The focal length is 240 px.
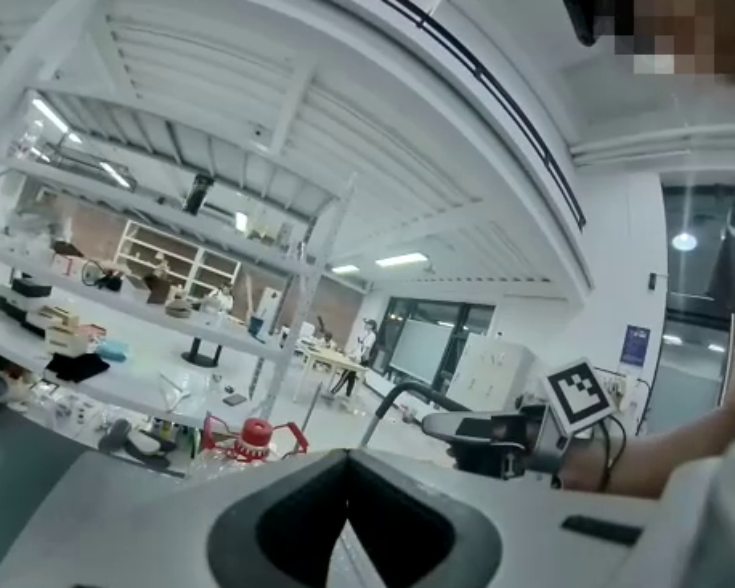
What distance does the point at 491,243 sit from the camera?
3.073 m

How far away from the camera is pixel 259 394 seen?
2854 millimetres

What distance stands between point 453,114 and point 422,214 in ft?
5.517

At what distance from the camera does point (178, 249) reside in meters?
4.498

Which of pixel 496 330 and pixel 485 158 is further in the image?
pixel 496 330

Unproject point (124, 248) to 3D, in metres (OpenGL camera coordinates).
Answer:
(-5.364, 1.243, -3.942)

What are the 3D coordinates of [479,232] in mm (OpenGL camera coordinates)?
(1395, 792, -2951)

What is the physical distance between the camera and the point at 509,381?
9.203 feet

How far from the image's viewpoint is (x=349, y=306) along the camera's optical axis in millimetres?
5489

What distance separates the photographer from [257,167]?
46.37 inches

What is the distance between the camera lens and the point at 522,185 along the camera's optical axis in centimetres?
178.9

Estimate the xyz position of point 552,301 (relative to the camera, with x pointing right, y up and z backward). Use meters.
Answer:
(2.714, -0.033, -3.162)

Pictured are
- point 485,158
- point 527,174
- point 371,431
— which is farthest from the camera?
point 527,174

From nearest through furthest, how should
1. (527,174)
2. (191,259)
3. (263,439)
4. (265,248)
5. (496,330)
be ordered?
(263,439) < (265,248) < (527,174) < (496,330) < (191,259)

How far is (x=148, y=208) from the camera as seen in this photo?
2.470 feet

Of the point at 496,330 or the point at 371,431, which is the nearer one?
the point at 371,431

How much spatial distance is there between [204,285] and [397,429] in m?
4.851

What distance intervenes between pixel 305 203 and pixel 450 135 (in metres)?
1.052

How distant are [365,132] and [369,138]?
0.082 metres

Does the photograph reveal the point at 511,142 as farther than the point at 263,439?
Yes

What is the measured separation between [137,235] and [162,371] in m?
5.267

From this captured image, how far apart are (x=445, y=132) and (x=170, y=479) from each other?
91.71 inches

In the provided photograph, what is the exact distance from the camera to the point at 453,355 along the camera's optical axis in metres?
4.600
